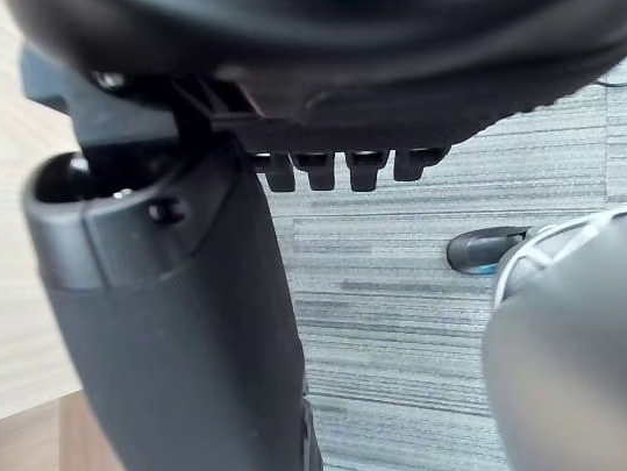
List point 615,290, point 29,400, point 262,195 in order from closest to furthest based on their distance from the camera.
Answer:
1. point 262,195
2. point 615,290
3. point 29,400

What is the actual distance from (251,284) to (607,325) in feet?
0.53

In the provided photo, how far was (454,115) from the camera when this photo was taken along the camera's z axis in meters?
0.06

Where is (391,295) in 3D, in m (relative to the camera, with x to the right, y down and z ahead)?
(0.134, 0.105, 0.600)

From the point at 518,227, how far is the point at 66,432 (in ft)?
3.04

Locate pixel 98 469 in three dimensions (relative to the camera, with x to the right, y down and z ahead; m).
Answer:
(-0.415, 0.452, 0.688)

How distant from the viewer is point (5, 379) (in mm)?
299

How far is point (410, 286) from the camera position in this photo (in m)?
0.59

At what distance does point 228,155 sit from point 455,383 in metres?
0.61

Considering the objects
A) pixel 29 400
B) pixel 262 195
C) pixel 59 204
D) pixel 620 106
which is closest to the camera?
pixel 59 204

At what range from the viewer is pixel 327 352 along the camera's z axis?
0.63 m

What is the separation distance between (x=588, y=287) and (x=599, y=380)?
1.99 inches

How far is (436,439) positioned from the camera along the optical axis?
0.57 metres

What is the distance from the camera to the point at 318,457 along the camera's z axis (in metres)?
0.10

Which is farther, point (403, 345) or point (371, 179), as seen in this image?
point (403, 345)

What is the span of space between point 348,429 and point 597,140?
2.022 ft

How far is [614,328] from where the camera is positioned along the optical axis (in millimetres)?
140

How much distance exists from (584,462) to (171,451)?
14.7 centimetres

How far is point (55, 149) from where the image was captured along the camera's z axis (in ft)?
1.13

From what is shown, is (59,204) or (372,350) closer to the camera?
(59,204)

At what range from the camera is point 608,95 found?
1.663 feet

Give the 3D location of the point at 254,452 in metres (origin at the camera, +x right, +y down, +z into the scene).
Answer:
(-0.011, 0.042, 0.068)
